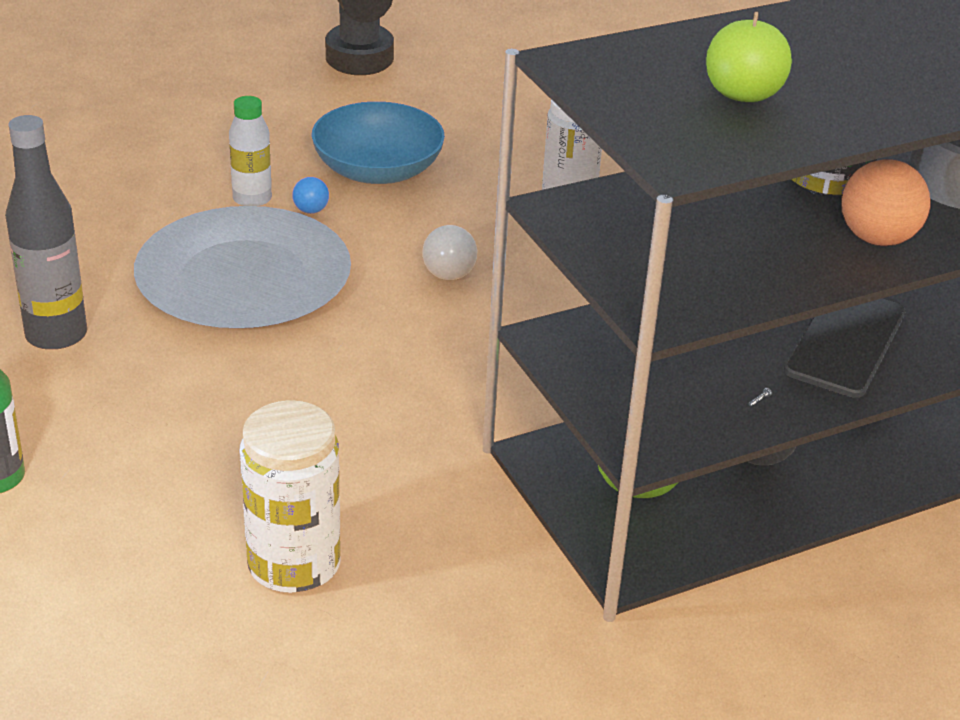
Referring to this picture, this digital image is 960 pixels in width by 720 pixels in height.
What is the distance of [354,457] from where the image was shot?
1.457m

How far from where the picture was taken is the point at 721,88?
116.6 centimetres

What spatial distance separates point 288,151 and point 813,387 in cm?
77.4

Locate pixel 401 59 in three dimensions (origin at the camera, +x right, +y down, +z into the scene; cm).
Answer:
(-10.0, -38.3, 206.5)

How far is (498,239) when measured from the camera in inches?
52.25

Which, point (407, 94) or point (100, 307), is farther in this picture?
point (407, 94)

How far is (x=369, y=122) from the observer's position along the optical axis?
188.9 cm

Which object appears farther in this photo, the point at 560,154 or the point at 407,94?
the point at 407,94

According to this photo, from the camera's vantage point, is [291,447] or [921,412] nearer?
[291,447]

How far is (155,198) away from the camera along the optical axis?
1782 mm

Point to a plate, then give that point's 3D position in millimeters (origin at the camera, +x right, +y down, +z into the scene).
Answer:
(242,266), at (-246, -97, 1679)

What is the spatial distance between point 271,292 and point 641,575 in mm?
520

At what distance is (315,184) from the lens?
68.79 inches

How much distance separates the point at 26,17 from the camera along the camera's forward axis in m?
2.112

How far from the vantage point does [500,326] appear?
1.384m

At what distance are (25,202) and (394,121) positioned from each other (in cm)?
54.1

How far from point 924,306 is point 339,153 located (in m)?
0.721

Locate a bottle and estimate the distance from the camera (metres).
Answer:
(250, 153), 1.736 metres

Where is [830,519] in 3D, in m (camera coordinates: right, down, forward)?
(0.304, 0.138, 1.408)
